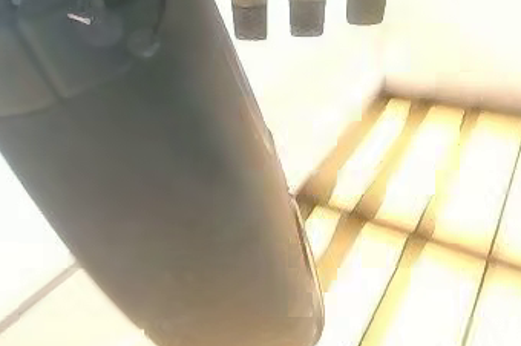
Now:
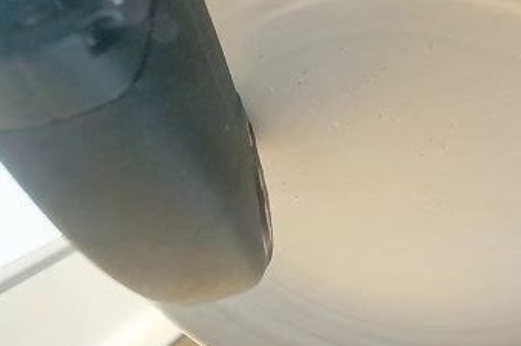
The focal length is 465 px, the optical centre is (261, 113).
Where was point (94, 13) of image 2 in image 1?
on the gripper
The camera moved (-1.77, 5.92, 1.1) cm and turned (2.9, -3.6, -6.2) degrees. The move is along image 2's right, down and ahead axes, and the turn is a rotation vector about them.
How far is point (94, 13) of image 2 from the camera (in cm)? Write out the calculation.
In image 1: it moves with the camera, so can't triangulate
Depth: about 3.6 cm
